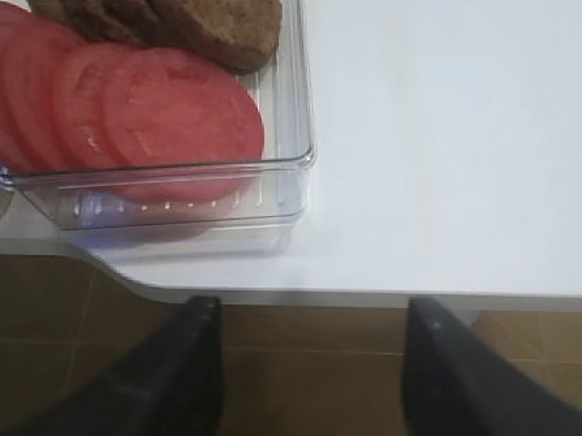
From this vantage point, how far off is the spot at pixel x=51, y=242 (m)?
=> Depth: 0.31 m.
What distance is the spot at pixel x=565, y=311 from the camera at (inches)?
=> The depth is 11 in.
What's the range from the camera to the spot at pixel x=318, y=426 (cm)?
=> The depth is 106 cm.
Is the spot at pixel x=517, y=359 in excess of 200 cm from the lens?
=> no
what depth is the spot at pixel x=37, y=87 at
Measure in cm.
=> Depth: 28 cm.
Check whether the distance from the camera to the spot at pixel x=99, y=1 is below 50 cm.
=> yes
